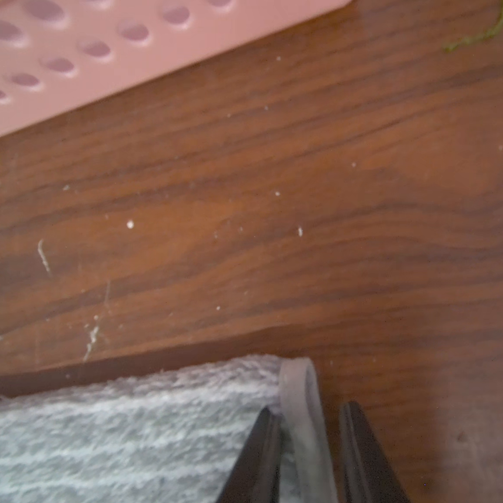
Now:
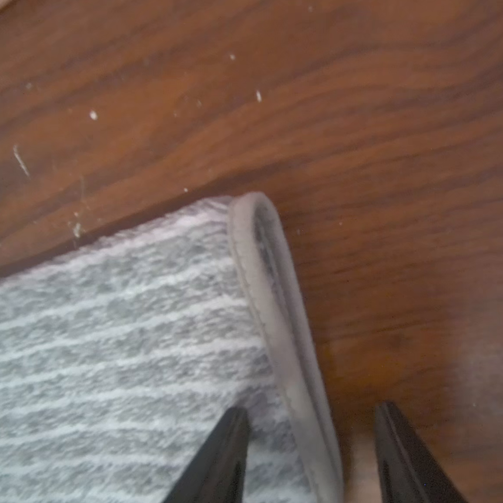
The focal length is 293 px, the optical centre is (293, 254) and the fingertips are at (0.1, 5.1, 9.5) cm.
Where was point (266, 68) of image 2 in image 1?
[308, 208]
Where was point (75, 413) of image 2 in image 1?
out of view
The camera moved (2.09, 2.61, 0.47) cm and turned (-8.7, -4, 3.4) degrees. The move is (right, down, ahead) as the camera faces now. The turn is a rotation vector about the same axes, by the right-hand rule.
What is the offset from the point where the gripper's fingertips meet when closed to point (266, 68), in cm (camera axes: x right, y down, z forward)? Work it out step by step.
Match in image 1: (308, 208)
Lens distortion: small, but non-square pixels can throw off triangulation
Depth: about 9.8 cm
Right of the camera: about -0.9 cm
Down from the camera: about -5.8 cm
From the fingertips = (right, down, depth) - fingertips = (-0.9, -5.8, 9.8) - (0.1, 5.1, 9.5) = (-1.0, -10.9, 0.3) cm
Would closing now pinch that exact spot? no
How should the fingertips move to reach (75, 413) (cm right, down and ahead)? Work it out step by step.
Match in image 1: out of view, so can't triangulate
Depth: about 11.7 cm
Right of the camera: about -8.7 cm
Down from the camera: about 5.9 cm
From the fingertips = (right, down, depth) - fingertips = (-8.7, 5.9, 11.7) - (0.1, 5.1, 9.5) = (-8.8, 0.8, 2.2) cm
Would closing now pinch that exact spot? no
